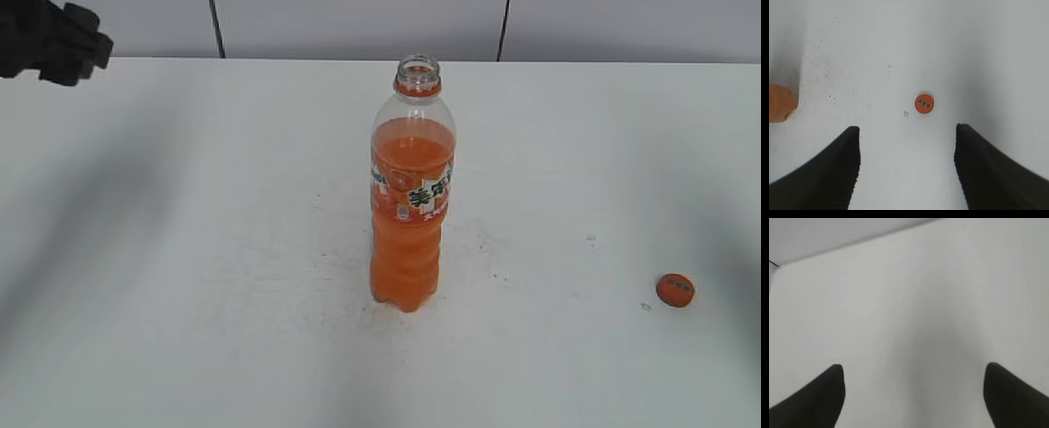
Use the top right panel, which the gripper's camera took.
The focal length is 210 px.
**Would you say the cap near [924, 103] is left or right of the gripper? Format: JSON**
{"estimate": "right"}

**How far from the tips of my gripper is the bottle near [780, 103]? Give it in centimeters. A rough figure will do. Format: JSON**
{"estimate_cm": 28}

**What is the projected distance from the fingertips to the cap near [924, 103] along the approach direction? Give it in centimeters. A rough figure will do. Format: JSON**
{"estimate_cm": 18}

